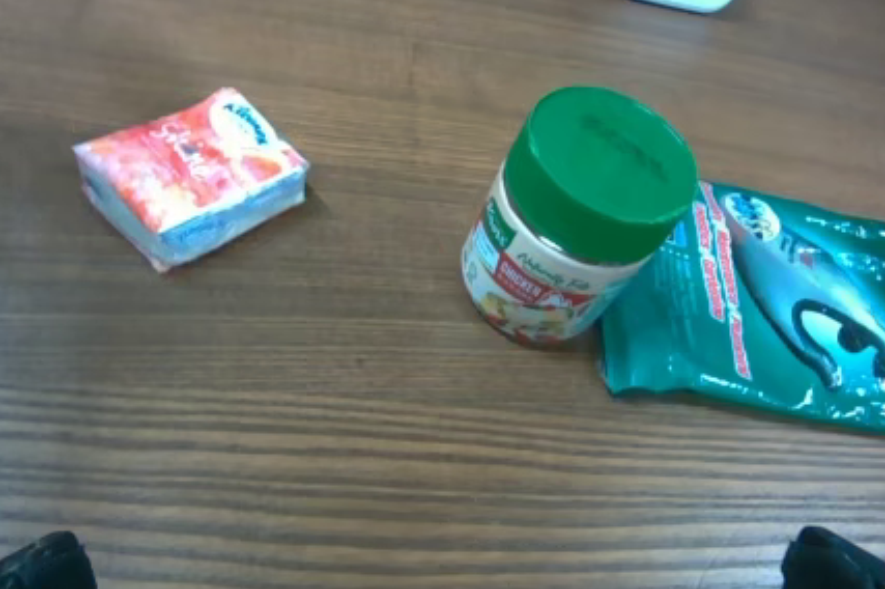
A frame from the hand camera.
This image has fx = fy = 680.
For alignment with the ribbed green cap at pixel (597, 169), how should the TCP move sideways and vertically in the tool frame, in centimetres? A rough figure will do. Right by 5 centimetres; up by 2 centimetres.
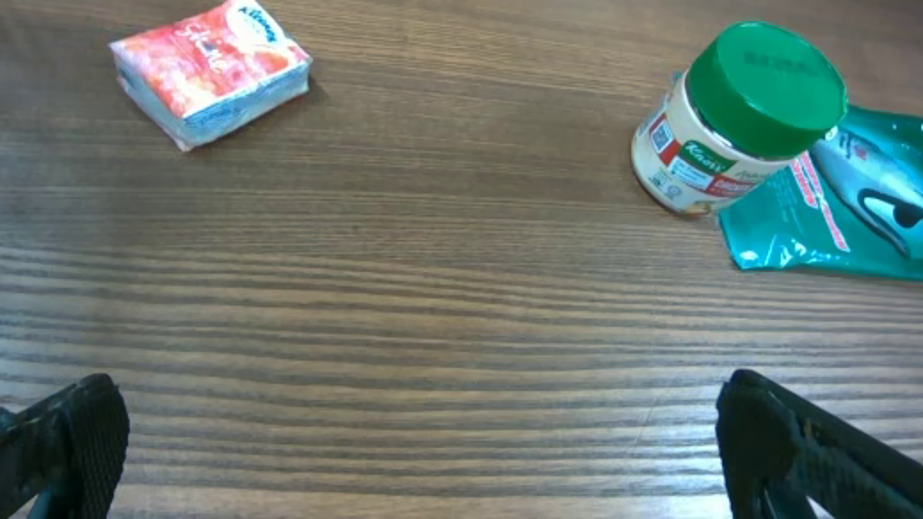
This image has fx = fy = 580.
For alignment with the ribbed green cap at pixel (765, 82), how should the TCP move sideways and vertically in the tool frame, in centimetres? A rough figure will do. Right by 15 centimetres; up by 1 centimetre.
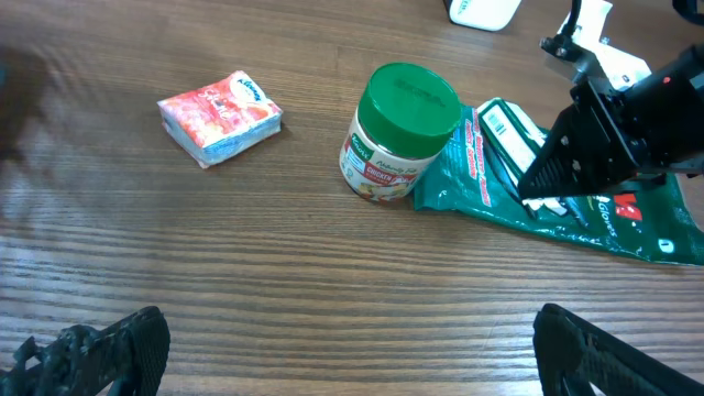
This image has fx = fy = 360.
For alignment with the ribbed green cap at pixel (409, 103), how should the TCP move sideways and vertically in the tool frame, in centimetres? A rough figure will do. Right by 4 centimetres; up by 3 centimetres.
